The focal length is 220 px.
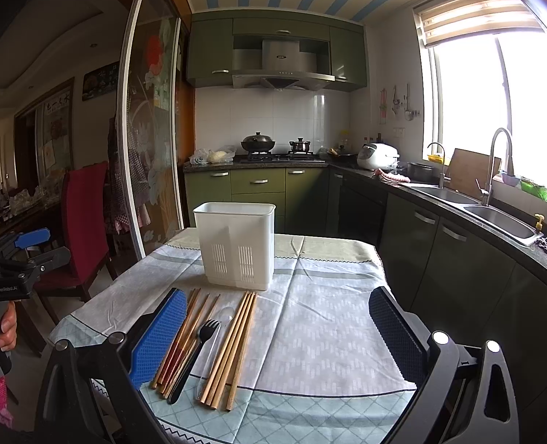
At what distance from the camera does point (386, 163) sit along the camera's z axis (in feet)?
4.950

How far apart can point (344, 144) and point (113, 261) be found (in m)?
2.743

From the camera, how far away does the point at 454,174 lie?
1.058m

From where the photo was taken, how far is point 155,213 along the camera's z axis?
124.8 centimetres

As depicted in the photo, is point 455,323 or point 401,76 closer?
point 455,323

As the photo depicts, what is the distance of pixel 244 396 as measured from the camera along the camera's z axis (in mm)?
214

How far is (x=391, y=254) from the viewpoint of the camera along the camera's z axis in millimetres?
1109

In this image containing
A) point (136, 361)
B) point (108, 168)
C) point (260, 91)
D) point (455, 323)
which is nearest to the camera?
point (136, 361)

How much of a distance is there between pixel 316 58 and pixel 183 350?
2.768 meters

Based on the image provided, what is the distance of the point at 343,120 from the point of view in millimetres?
2334

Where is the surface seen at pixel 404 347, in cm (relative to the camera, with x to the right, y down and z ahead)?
(5.2, 5.0, 6.8)

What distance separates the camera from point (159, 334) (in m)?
0.080

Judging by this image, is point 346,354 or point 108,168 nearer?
point 346,354

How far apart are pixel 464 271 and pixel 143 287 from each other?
101.0cm

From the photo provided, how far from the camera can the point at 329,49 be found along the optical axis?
168.2 centimetres

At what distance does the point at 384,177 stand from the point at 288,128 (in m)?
1.450

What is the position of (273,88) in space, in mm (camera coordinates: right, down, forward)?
(2, -1401, 2047)

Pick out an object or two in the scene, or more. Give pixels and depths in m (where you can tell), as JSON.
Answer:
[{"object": "sink counter", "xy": [495, 215]}, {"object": "black plastic fork", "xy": [193, 357], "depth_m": 0.267}, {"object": "clear plastic spoon", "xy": [213, 357]}, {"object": "red chair", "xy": [84, 222], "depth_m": 0.862}]
